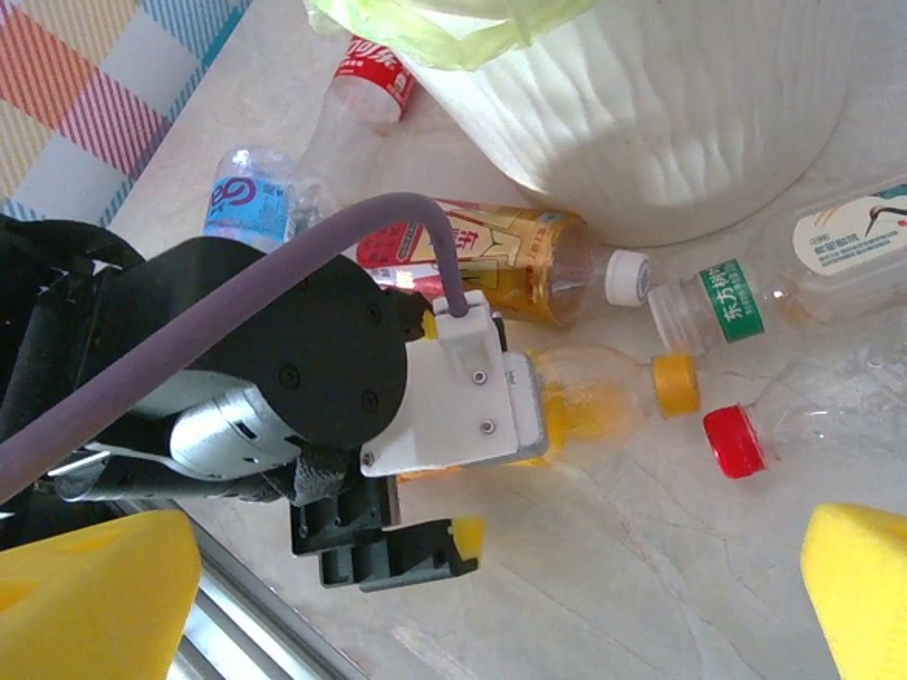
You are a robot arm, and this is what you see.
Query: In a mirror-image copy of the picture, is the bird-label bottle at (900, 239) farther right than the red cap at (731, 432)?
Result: No
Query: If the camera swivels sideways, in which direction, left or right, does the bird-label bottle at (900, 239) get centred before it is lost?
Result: Right
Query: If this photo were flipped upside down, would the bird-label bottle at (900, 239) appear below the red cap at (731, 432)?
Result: Yes
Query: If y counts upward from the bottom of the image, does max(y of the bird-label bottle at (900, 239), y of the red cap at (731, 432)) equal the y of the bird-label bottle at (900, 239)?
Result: Yes
